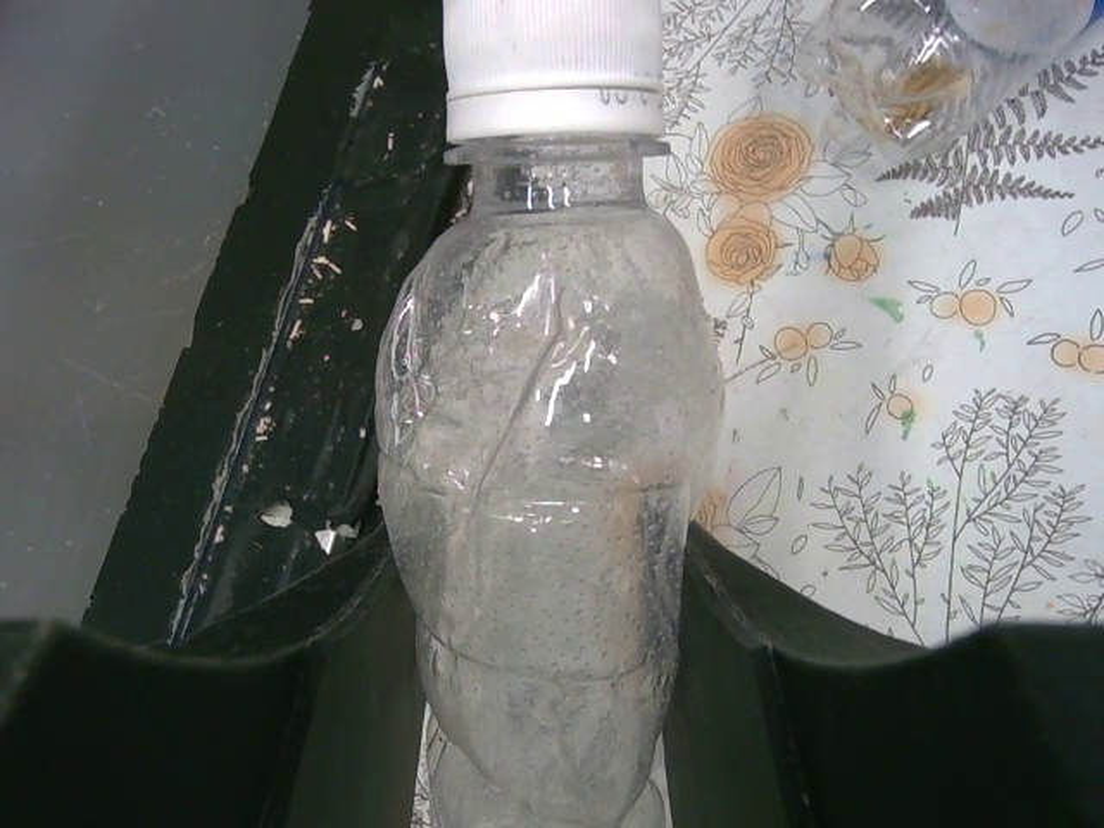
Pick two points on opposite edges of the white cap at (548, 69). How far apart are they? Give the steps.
Physical span ≈ 2.8 cm
Edges: (448, 71), (660, 67)
Apparent span = √((660 - 448)² + (71 - 67)²) = 212 px
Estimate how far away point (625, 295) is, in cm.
8.9
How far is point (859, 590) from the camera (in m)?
0.21
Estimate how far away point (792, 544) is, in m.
0.22
